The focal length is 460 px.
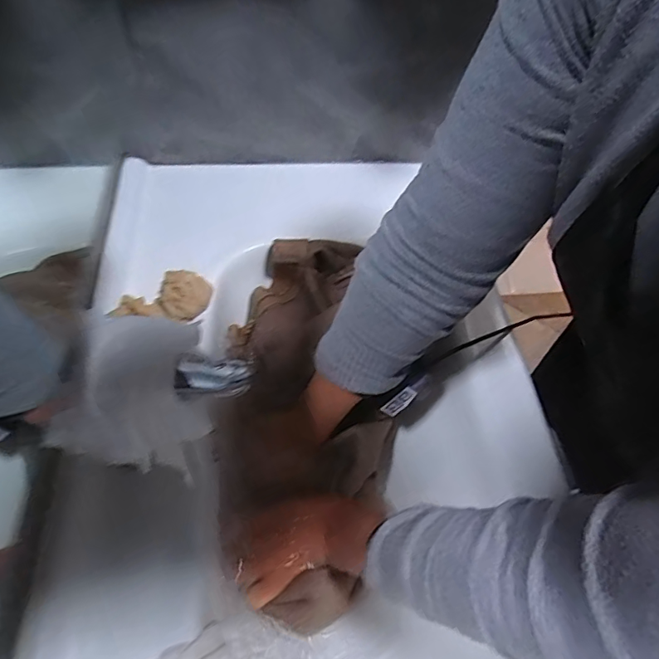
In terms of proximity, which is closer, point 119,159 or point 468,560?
point 468,560

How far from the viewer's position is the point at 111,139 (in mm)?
615

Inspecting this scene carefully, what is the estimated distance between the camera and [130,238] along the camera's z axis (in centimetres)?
61.9

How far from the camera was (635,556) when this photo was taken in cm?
21.2

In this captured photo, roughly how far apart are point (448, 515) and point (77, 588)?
1.034 feet

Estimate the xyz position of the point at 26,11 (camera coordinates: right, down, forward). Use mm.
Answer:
(-306, -322, 468)

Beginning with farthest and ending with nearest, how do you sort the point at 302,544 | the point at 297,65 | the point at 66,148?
1. the point at 66,148
2. the point at 297,65
3. the point at 302,544

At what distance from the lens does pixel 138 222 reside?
62.7 centimetres

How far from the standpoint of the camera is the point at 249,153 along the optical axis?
0.655 m

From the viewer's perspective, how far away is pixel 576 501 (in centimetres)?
27.3

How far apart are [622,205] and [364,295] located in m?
0.192

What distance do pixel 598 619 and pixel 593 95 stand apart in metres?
0.256

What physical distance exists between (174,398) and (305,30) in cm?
44.8

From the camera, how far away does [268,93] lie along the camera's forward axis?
0.588 meters

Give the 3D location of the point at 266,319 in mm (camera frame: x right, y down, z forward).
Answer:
(-77, -12, 570)

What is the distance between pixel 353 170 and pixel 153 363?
0.469m

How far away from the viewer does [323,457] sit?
503mm

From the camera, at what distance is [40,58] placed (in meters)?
0.517

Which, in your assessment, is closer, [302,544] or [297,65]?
[302,544]

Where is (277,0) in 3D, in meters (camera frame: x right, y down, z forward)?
(-0.055, -0.349, 0.490)

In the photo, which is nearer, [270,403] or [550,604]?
[550,604]

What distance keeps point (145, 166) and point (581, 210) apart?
1.854ft

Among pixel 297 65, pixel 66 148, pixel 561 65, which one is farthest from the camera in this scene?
pixel 66 148
